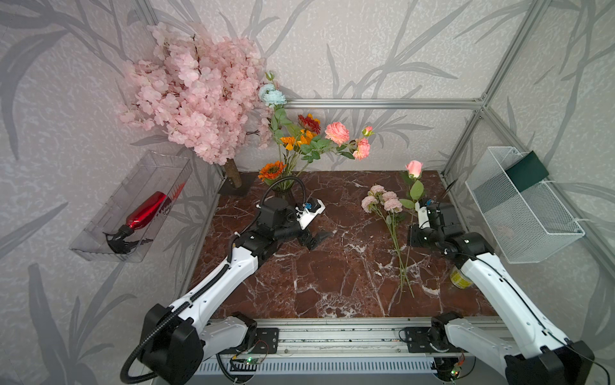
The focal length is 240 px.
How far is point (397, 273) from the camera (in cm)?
89.6
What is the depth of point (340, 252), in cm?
95.2
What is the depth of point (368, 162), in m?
1.234
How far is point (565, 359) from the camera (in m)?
0.412
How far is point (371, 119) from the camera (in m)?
1.052
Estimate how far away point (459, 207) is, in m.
1.151
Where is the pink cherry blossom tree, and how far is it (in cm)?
(218, 112), 80.7 cm
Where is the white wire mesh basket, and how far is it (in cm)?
(535, 226), 61.3 cm
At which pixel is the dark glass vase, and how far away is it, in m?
(280, 198), 0.637 m
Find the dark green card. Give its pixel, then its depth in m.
(528, 171), 0.733 m
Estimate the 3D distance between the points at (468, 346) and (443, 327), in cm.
7.6
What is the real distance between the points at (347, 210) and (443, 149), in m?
0.585
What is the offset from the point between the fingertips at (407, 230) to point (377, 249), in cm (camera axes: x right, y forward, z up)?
-6.8, 15.7, -10.1
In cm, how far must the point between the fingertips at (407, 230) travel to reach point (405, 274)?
19.8
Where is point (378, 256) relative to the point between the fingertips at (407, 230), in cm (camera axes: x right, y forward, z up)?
-6.9, 14.0, -12.3
